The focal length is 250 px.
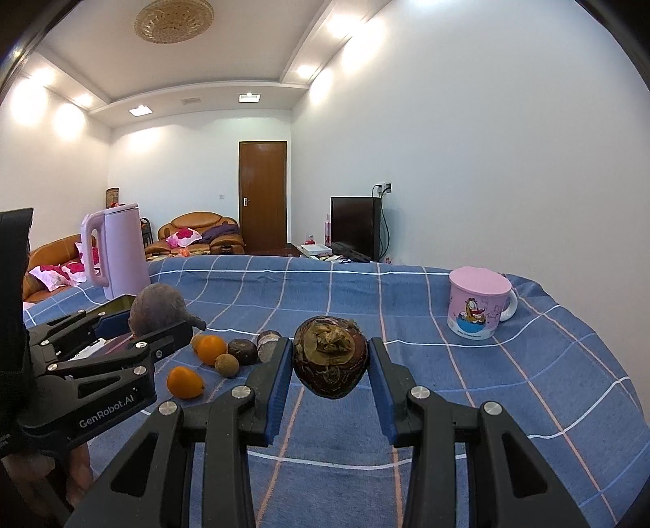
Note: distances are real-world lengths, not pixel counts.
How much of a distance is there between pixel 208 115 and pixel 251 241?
2542mm

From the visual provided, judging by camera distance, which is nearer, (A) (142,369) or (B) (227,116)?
(A) (142,369)

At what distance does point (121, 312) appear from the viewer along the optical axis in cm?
14.5

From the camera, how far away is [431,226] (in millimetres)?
1332

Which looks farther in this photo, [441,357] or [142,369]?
[441,357]

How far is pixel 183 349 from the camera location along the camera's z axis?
0.289 m

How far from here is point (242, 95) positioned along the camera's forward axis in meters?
3.051

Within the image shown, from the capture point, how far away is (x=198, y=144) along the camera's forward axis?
11.374 feet

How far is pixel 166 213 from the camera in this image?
3.564 m

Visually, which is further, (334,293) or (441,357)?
(334,293)

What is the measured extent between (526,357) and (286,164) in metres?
4.647

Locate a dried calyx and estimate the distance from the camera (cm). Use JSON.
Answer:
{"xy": [330, 355], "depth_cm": 10.6}

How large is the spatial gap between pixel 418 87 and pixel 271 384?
5.710 ft

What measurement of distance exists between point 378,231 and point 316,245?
3.000 feet

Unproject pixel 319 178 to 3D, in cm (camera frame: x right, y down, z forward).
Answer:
(-9.7, -125.0, 289.9)

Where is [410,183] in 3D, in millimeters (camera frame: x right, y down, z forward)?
(527, -605, 1434)

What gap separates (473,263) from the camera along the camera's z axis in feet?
3.541

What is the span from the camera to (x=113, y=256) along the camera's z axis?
0.409m
